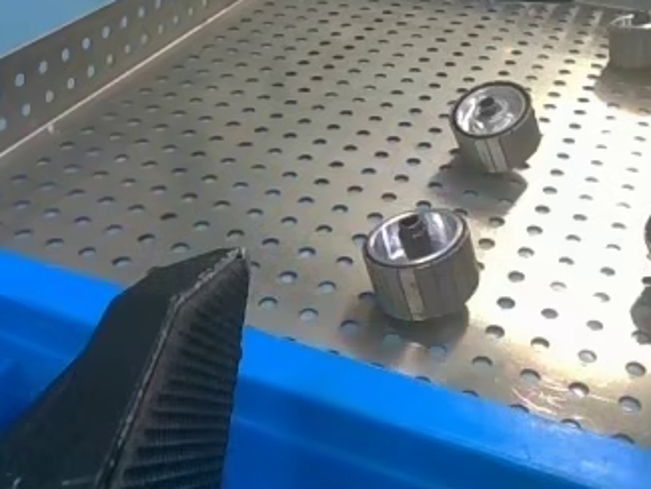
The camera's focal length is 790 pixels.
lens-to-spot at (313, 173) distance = 344 mm.
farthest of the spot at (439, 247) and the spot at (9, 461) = The spot at (439, 247).
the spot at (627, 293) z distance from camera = 269 mm.
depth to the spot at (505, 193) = 323 mm.
